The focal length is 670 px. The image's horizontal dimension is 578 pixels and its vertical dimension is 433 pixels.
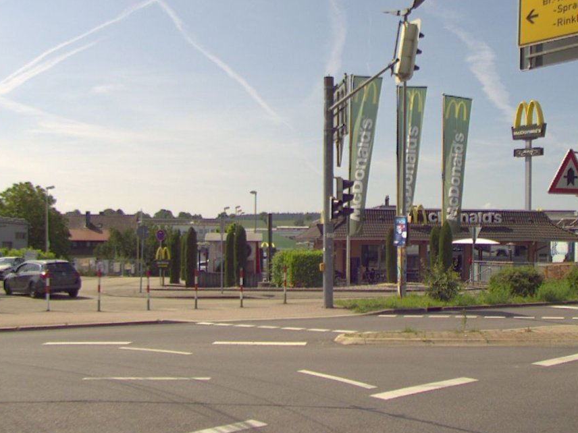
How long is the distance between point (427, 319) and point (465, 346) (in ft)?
15.3

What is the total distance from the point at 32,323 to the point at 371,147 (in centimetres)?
1733

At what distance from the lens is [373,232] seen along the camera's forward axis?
130ft

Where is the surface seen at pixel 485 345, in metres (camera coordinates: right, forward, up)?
(3.17, 10.62, -2.01)

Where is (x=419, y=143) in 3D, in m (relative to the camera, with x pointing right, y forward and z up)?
(6.02, 30.66, 3.22)

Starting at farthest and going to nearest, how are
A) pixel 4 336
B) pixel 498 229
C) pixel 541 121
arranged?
pixel 541 121
pixel 498 229
pixel 4 336

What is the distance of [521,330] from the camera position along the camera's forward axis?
460 inches

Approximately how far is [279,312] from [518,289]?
297 inches

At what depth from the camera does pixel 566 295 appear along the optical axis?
1931 centimetres

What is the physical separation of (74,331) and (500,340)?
343 inches

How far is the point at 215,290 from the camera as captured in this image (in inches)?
1187

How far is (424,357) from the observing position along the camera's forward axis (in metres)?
9.42

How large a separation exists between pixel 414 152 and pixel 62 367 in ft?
77.8

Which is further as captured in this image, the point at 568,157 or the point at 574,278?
the point at 574,278

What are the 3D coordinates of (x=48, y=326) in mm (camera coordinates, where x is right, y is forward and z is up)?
(-5318, 15056, -2371)

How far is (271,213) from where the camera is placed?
108 feet

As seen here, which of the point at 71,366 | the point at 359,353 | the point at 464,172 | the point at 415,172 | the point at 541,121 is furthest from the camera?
the point at 541,121

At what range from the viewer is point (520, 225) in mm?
40918

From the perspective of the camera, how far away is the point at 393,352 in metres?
9.97

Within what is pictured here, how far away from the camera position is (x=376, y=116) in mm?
29066

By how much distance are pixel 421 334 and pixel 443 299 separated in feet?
25.7

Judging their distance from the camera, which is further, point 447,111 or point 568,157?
point 447,111

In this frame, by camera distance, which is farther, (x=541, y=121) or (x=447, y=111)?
(x=541, y=121)
